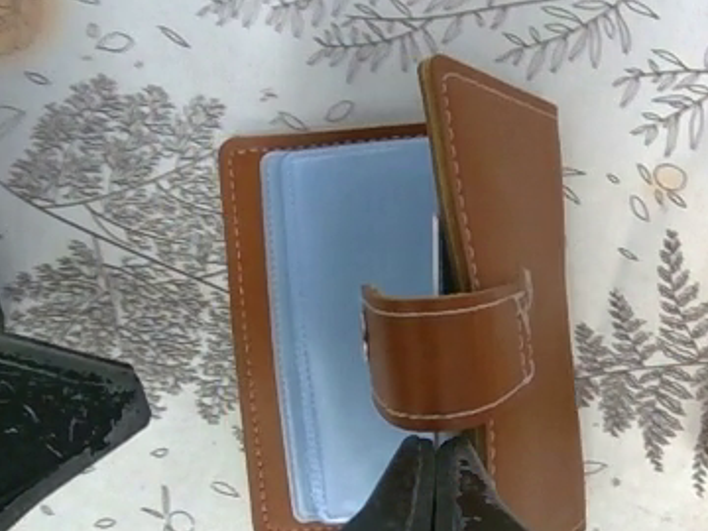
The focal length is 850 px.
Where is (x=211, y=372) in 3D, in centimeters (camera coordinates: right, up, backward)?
(-3.7, -2.8, -22.5)

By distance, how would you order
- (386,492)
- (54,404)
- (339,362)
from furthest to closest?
(339,362)
(54,404)
(386,492)

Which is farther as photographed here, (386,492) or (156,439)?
(156,439)

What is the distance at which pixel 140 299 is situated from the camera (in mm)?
227

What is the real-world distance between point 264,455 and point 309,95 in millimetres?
93

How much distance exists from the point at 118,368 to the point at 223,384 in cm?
5.6

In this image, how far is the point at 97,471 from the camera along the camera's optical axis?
0.747 feet

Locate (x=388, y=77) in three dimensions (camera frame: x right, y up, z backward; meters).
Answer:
(0.009, 0.047, -0.222)

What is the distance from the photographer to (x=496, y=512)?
0.333ft

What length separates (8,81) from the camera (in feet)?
0.761

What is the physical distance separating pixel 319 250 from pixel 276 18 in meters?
0.061

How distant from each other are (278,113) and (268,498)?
99mm

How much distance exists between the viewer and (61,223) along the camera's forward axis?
0.230m

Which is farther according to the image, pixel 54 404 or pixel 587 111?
pixel 587 111

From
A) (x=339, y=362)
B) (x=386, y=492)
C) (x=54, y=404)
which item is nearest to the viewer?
(x=386, y=492)

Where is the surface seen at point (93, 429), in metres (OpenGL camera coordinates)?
(-0.050, -0.032, -0.167)

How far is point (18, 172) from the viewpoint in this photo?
0.231m

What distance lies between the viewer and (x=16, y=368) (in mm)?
155

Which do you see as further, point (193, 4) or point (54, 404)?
point (193, 4)

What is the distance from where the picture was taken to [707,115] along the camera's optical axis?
0.699 ft

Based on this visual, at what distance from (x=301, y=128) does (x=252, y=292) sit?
0.043 meters

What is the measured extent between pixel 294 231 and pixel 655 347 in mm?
97

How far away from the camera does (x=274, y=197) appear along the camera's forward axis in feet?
0.709
